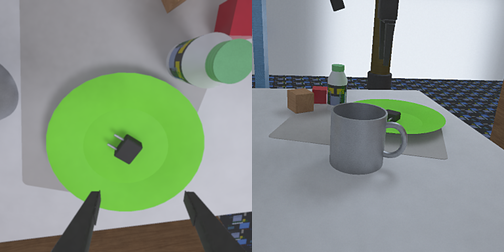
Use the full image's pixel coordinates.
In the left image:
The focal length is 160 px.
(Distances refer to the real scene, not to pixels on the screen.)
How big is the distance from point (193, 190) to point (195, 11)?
0.925ft

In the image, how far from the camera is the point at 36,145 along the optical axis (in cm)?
26.1

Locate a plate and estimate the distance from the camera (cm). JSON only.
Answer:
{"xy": [122, 116], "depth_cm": 23.9}

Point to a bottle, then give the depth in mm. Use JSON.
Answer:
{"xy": [211, 60], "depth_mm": 116}

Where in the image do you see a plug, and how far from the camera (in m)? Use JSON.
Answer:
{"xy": [126, 148], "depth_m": 0.237}

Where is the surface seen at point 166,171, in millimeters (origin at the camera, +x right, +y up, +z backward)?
(68, -76, -271)

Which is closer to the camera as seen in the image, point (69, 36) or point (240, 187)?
point (69, 36)

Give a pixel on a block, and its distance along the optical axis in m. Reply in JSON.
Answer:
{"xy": [243, 18], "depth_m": 0.165}

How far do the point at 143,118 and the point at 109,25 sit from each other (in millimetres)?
128

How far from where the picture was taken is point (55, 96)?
0.761 ft

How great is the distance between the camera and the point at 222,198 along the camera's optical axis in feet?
1.00

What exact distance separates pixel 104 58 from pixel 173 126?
136 mm

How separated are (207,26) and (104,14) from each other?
12.7 cm

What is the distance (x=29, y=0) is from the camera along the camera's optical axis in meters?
0.19

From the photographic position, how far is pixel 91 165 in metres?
0.27

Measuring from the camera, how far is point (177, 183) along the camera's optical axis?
0.887 ft

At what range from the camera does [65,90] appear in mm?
229

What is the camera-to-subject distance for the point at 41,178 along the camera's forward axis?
285 mm

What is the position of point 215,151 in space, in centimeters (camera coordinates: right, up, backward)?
(15.0, -4.2, -26.7)
